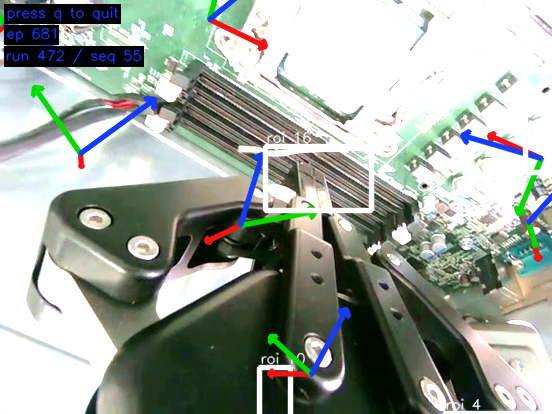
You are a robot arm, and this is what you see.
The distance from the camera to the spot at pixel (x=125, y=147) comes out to 7 in.
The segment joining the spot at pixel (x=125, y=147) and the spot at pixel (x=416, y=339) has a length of 6 in.
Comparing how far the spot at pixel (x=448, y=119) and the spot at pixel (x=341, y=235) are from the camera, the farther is the spot at pixel (x=448, y=119).
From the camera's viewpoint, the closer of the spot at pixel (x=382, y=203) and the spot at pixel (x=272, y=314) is the spot at pixel (x=272, y=314).
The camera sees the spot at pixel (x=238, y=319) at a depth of 3 in.
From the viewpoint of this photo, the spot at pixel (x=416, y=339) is 3 in away.
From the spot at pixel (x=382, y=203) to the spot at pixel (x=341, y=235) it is 3 in.
